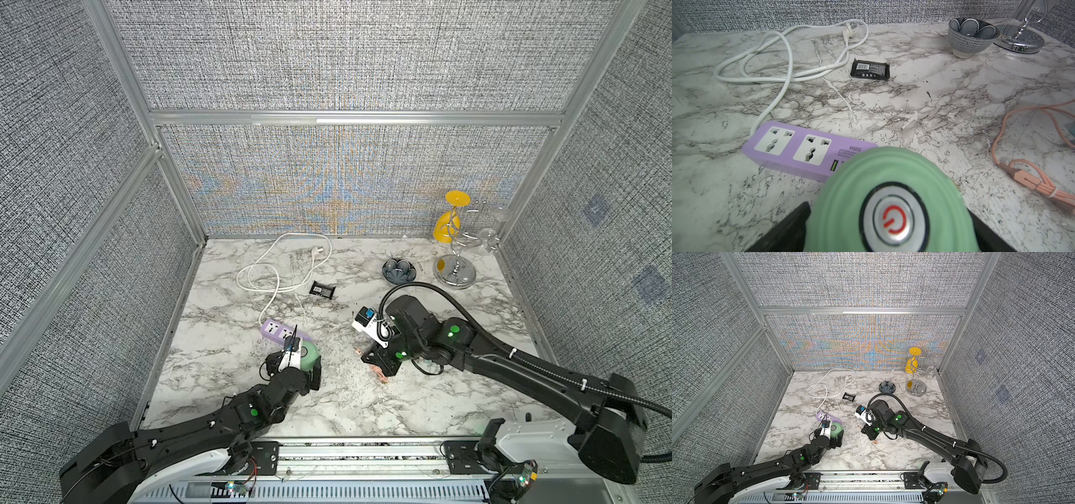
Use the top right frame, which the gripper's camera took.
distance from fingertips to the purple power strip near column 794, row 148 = 4.7 inches
